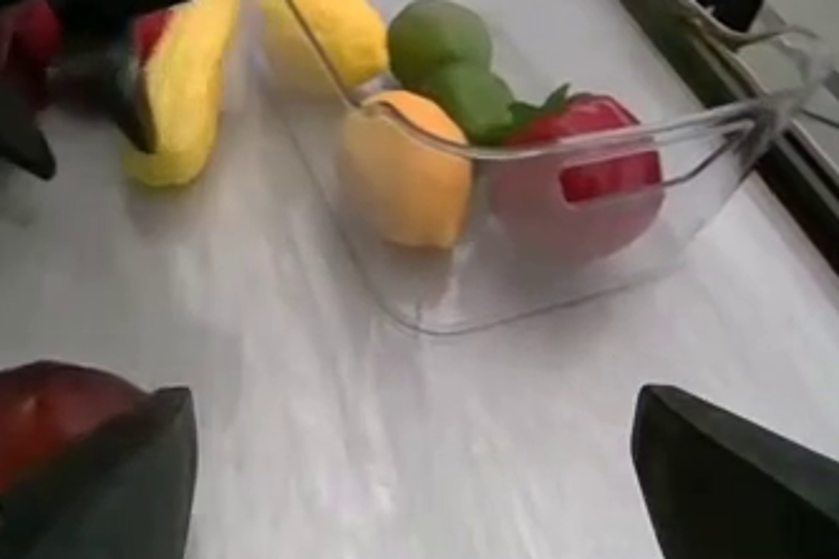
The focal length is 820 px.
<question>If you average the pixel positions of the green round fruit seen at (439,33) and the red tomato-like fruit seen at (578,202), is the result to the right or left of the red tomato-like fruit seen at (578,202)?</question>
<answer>left</answer>
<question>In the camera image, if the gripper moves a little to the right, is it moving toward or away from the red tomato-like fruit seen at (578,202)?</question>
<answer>toward</answer>
